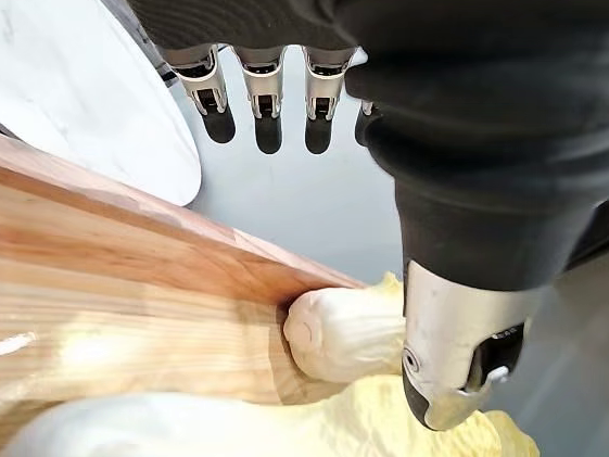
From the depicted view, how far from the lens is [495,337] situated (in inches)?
3.32

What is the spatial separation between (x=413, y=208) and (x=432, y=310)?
1.22 inches

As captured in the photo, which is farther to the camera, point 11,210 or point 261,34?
point 11,210

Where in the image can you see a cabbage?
(343, 332)

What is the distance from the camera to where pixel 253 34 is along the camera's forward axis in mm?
79

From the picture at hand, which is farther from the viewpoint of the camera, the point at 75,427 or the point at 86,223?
the point at 86,223

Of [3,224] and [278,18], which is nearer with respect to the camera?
[278,18]

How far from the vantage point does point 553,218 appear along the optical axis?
0.203 feet

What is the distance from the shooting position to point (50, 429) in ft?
0.307

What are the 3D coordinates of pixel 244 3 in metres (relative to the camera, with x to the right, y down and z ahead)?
(-0.012, -0.046, 0.068)

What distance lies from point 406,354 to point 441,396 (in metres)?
0.016

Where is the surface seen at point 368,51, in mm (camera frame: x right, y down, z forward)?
(12, -32, 60)

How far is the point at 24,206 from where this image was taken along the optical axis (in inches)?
4.68

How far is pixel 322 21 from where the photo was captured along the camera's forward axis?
6.5cm

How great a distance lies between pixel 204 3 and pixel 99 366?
0.479 ft

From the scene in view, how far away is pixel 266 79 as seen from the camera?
0.151m

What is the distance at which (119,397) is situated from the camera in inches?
4.37

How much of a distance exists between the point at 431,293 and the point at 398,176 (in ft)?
0.113
